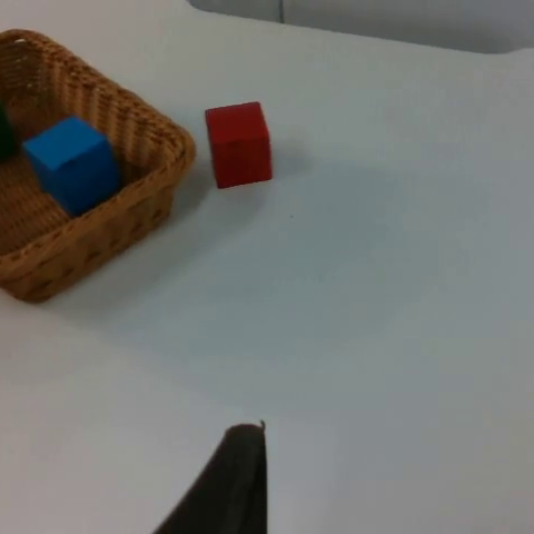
Estimate the red cube near (238, 141)'s real width, not how big it looks in the image. Give it in inches. Just the number.
1.9

How far are the red cube near (238, 141) and the blue cube near (72, 162) from each other, in inches? Just the number.
5.1

Let me know the depth of the red cube near (238, 141). Give it in inches. Just the number.
21.8

